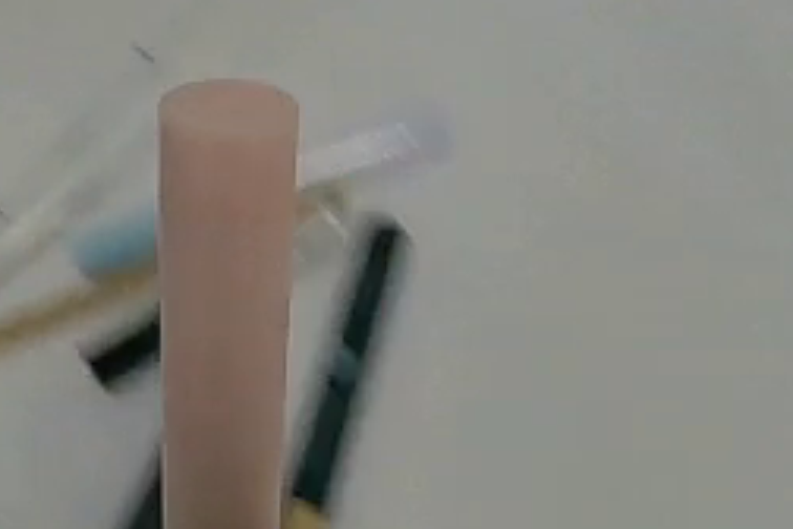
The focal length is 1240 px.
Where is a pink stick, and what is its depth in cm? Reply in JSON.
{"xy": [224, 130], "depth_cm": 10.6}
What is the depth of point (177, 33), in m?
0.426
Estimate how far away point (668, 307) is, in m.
0.354
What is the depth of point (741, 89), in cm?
37.4
